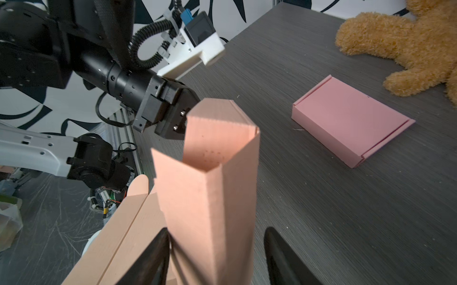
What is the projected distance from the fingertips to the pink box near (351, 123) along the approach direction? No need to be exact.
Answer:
20 centimetres
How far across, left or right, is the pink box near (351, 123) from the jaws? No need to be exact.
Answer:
24 centimetres to the right
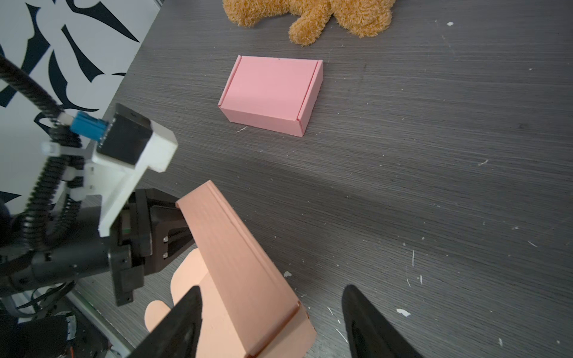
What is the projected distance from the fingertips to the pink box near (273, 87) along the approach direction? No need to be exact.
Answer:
29 centimetres
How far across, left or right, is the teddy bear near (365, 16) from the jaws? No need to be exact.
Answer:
15 centimetres to the right
